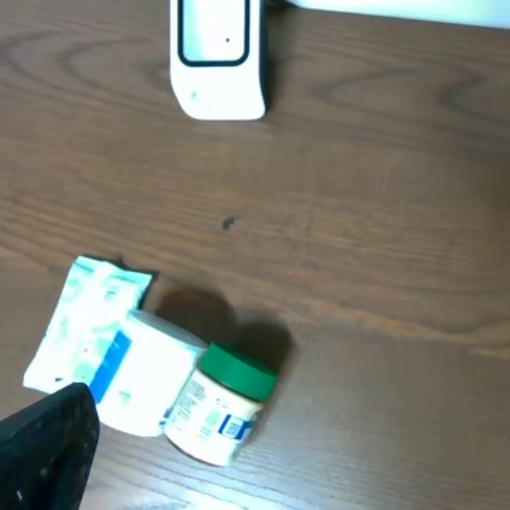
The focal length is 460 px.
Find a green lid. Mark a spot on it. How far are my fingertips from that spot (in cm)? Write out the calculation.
Where the fingertips would meet: at (319, 422), depth ≈ 9.5 cm
Green lid: at (237, 373), depth ≈ 37.5 cm
Forward = object depth − fingertip depth = 37.5 − 9.5 = 28.0 cm
Right of the fingertips ≈ -6.7 cm
Down from the fingertips ≈ 6.3 cm
Total distance = √(forward² + right² + down²) = √(28.0² + (-6.7)² + 6.3²) = 29.5 cm
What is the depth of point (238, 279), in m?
0.456
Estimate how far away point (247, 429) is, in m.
0.377
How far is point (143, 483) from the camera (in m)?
0.418
